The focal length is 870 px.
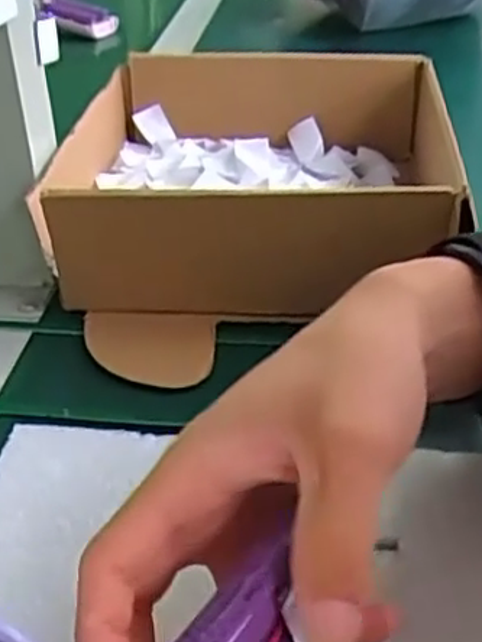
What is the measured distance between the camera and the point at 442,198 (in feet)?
1.304

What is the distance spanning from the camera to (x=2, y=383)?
16.30 inches

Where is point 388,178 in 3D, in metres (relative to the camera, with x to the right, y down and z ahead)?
(0.098, -0.094, 0.573)

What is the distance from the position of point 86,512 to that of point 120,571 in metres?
0.090

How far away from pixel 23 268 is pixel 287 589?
0.285 meters

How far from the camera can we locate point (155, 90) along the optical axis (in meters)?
0.574

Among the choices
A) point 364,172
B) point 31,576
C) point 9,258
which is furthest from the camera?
point 364,172

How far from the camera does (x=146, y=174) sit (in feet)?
1.709

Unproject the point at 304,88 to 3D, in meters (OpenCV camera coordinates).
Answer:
(0.043, -0.157, 0.584)

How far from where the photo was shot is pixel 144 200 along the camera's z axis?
40.9cm

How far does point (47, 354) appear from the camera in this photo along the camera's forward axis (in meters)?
0.427

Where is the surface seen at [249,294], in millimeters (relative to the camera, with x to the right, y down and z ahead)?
(4, -13, 435)

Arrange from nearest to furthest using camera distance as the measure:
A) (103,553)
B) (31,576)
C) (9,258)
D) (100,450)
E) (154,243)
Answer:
(103,553) < (31,576) < (100,450) < (154,243) < (9,258)

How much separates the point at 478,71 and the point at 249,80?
0.419 metres

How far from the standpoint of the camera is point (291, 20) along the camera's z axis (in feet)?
3.105

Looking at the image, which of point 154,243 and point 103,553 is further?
point 154,243

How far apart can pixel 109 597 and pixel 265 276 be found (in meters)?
0.221

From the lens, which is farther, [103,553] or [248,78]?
[248,78]

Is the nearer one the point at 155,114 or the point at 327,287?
the point at 327,287

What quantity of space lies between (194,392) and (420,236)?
12.9 centimetres

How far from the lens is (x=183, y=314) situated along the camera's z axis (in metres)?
0.448

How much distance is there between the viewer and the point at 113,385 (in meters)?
0.402

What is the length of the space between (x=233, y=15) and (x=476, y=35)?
0.270 m
